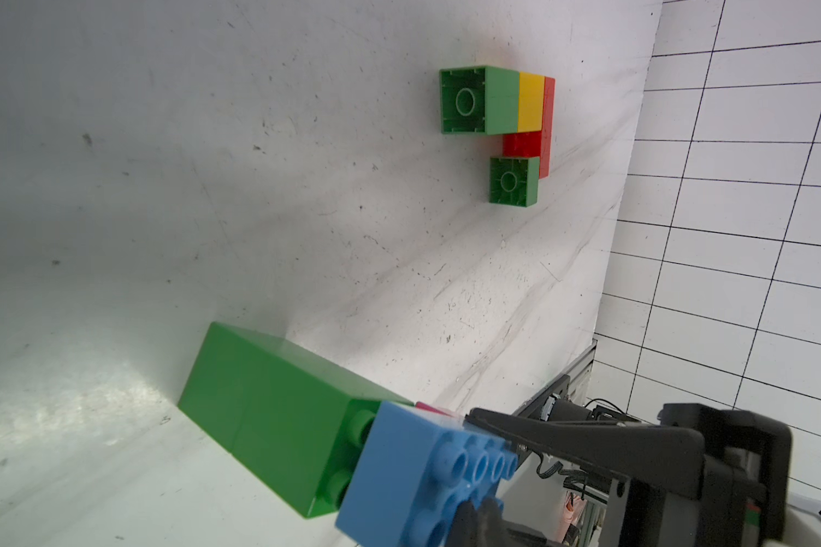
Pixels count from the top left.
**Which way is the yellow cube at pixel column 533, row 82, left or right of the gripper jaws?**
right

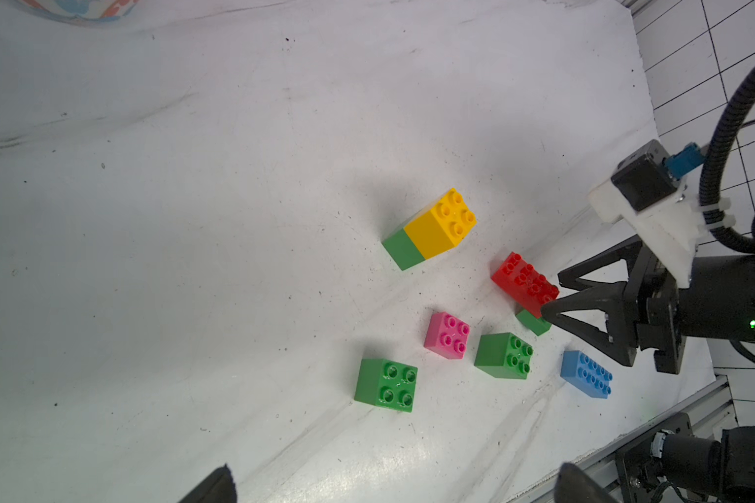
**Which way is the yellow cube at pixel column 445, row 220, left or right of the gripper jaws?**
right

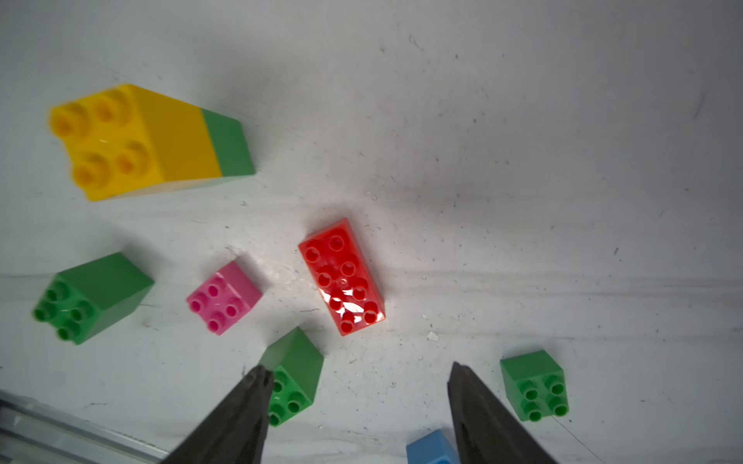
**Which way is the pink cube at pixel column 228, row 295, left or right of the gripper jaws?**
left

